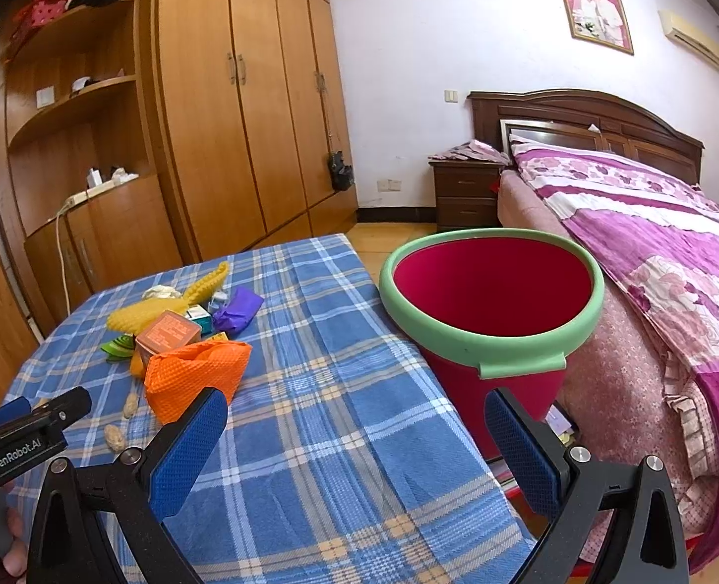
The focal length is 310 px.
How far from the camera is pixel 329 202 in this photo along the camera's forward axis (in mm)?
1868

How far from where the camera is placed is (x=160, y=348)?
21.6 cm

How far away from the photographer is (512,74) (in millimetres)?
1490

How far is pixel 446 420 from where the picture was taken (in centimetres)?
18.6

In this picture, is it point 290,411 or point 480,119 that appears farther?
point 480,119

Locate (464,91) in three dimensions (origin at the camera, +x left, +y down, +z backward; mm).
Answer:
(-715, -1368, -1677)

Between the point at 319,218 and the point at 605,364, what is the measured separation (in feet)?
5.405

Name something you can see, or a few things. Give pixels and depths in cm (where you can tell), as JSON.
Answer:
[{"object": "purple floral cover", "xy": [663, 240]}, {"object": "nightstand", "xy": [465, 195], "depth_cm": 173.7}, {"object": "orange foam net", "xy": [192, 374]}]

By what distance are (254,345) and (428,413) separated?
0.177 metres

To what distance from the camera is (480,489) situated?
0.137 meters

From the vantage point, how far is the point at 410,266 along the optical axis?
0.374m

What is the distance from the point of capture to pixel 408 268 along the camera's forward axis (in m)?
0.372

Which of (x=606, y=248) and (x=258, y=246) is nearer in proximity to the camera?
(x=606, y=248)

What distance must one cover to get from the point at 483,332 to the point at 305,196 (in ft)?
4.461

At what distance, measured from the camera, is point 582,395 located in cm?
37.8

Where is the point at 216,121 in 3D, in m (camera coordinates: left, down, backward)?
(0.524, -0.633, -0.913)

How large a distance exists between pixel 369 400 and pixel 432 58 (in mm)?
2258

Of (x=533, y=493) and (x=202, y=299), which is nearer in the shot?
(x=533, y=493)
